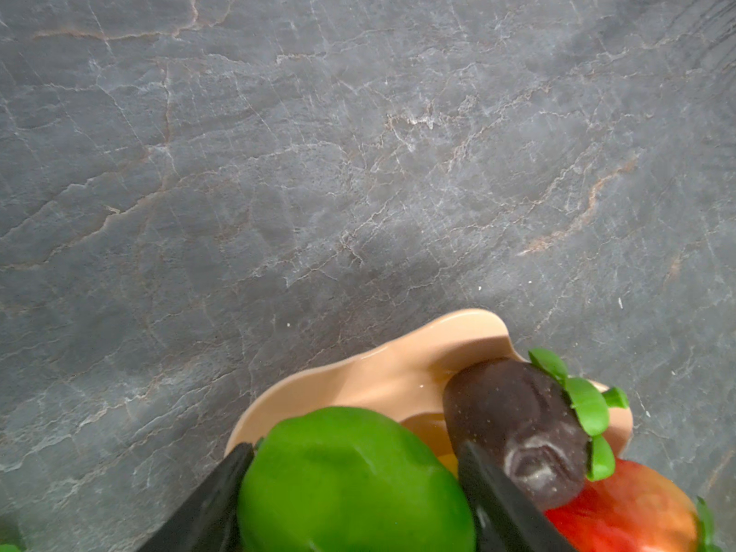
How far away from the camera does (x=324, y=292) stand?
7.42 inches

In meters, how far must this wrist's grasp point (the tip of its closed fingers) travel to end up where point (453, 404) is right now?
0.07

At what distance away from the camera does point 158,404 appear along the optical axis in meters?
0.15

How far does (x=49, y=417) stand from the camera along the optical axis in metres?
0.14

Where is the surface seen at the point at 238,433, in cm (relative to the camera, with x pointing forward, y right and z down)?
(10.5, -4.5, 5.1)

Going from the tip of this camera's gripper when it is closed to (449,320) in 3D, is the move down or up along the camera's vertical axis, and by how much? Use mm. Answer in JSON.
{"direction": "up", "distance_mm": 34}

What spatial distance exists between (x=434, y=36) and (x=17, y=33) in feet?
0.83

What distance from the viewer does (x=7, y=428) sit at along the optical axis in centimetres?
13.4

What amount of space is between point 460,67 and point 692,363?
1.068ft

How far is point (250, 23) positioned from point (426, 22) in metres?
0.13

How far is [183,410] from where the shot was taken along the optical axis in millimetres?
157

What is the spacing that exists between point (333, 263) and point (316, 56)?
0.13m

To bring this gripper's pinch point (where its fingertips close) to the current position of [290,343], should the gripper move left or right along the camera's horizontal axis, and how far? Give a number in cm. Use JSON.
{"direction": "left", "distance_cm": 4.2}

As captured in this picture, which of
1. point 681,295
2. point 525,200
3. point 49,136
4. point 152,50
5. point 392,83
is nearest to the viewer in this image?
point 49,136

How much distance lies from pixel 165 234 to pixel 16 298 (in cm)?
6.9

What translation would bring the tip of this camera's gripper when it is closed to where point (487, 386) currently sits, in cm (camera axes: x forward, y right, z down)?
(4.2, 5.5, -0.7)

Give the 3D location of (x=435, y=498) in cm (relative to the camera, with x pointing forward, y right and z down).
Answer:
(7.4, 1.6, 5.0)

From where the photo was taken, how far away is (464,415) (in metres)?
0.14

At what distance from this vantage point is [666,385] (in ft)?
0.91

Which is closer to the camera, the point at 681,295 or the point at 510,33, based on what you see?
the point at 510,33

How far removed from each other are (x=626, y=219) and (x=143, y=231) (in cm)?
37.7

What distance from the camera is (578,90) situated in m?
0.29

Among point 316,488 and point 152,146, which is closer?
point 316,488

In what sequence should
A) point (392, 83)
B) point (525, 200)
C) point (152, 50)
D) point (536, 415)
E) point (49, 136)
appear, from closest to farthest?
point (536, 415), point (49, 136), point (152, 50), point (392, 83), point (525, 200)

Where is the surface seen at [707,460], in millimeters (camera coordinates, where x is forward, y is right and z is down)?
(284, 305, 155)

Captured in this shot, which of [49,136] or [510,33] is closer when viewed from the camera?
[49,136]

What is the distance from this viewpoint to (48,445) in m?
0.14
